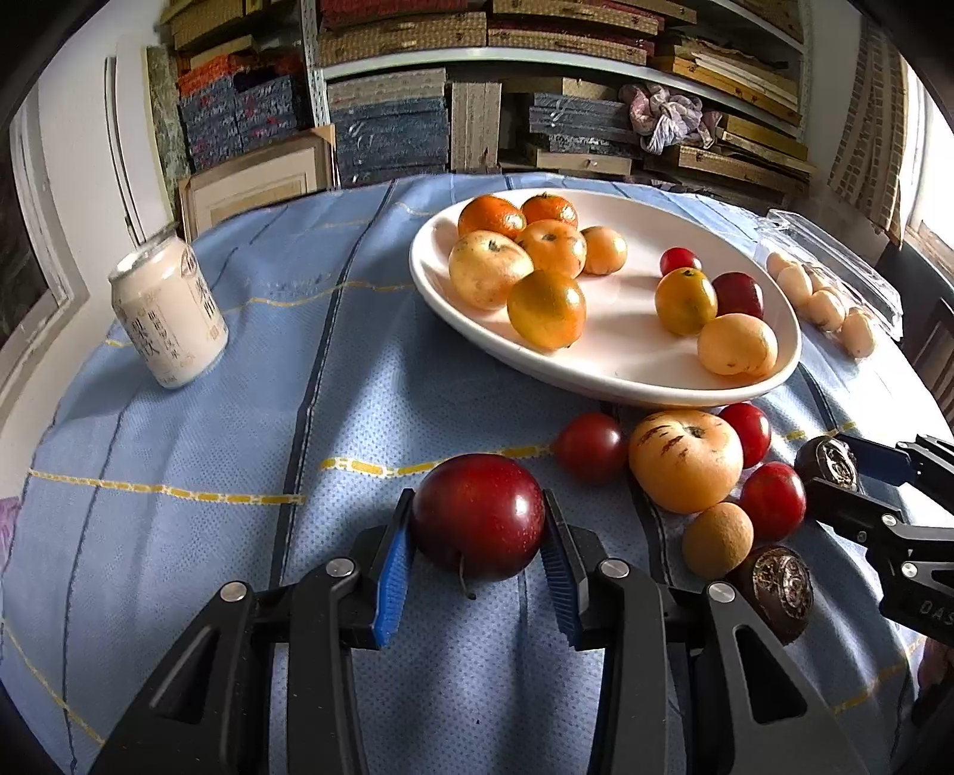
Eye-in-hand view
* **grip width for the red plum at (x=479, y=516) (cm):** 3.9
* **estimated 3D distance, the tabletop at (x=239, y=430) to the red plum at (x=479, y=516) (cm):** 14.2
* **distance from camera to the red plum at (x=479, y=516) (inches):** 3.7
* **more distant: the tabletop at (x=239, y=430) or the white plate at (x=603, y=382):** tabletop
